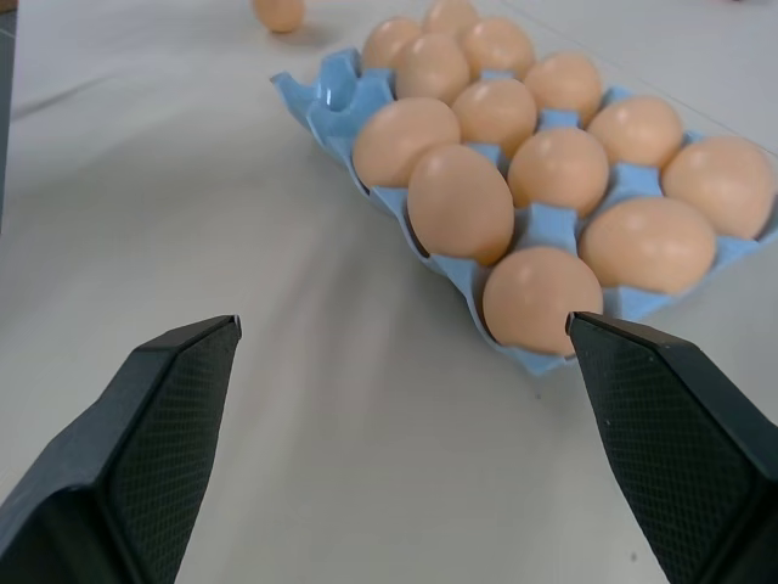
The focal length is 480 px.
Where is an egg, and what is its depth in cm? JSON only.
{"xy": [539, 285], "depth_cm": 15.8}
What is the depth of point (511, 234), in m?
0.191
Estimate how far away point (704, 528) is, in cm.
6.2
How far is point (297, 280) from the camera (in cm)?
22.6
